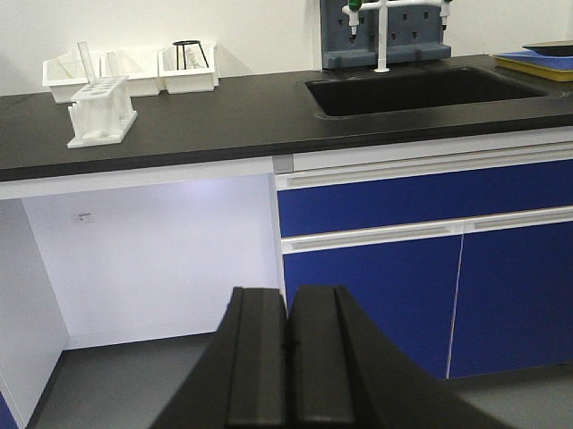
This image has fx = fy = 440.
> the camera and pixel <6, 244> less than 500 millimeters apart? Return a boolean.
false
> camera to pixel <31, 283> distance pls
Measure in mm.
1227 millimeters
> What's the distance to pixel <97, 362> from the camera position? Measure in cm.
138.6 centimeters
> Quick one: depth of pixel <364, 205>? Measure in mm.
909 millimeters
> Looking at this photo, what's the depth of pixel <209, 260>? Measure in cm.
135.0 centimeters
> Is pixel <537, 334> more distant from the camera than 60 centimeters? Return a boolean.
true
